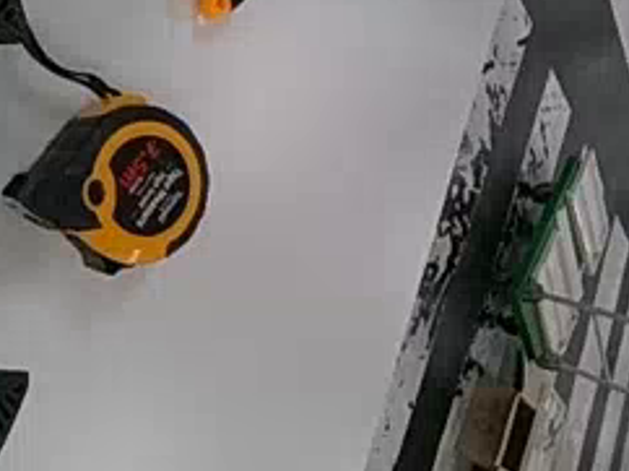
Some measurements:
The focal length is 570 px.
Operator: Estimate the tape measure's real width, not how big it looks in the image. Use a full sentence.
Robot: For the tape measure, the width is 0.076 m.
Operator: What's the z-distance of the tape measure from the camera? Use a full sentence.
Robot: The camera's distance to the tape measure comes out to 0.246 m.
